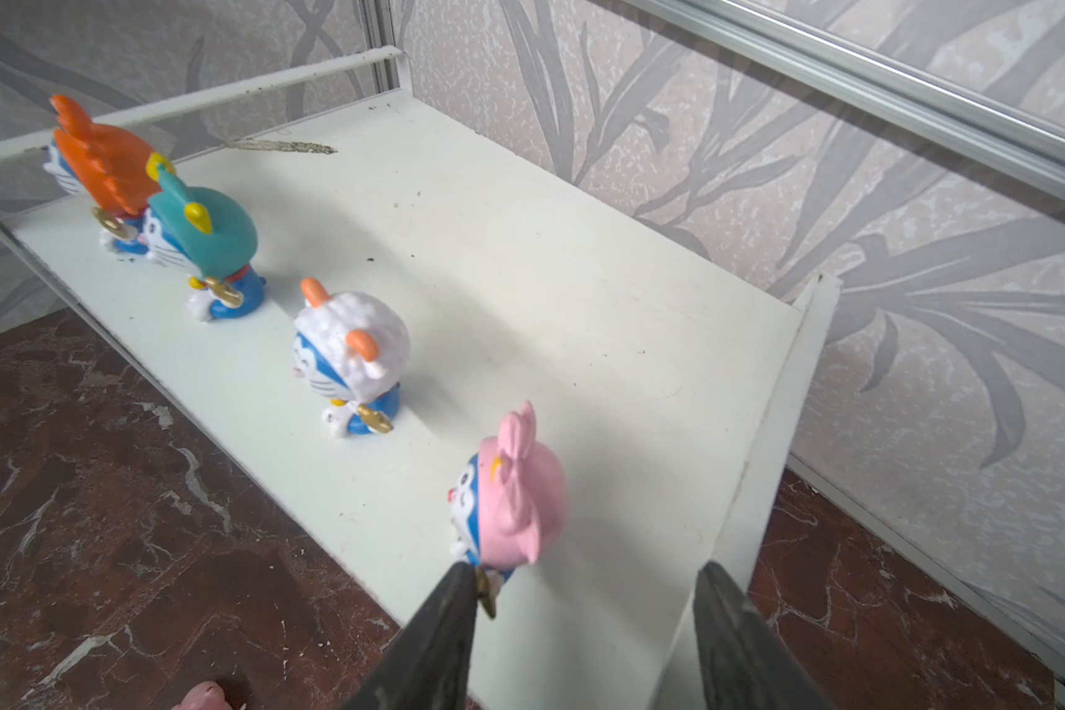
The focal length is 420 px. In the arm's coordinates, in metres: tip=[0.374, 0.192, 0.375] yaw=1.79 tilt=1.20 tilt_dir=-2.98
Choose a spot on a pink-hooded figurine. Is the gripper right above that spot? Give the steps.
Pink-hooded figurine: pixel (509, 501)
Spot straight below the gripper: (559, 611)
Error right in the image ≈ -0.016 m
Error up in the image ≈ 0.009 m
Image right, in the arm's axes = (cos(yaw), sin(yaw)) = (cos(1.79), sin(1.79)) = (-0.217, 0.976)
Image up, in the arm's axes = (-sin(yaw), cos(yaw)) = (-0.976, -0.217)
Move = error right * image right + error up * image up = -0.016 * (-0.217, 0.976) + 0.009 * (-0.976, -0.217) = (-0.005, -0.018) m
New position = tip + move = (0.374, 0.192) + (-0.005, -0.018) = (0.369, 0.174) m
Length of the move = sqrt((-0.005)^2 + (-0.018)^2) = 0.019 m
Lined up (within 0.02 m)? 0.019 < 0.02, so yes
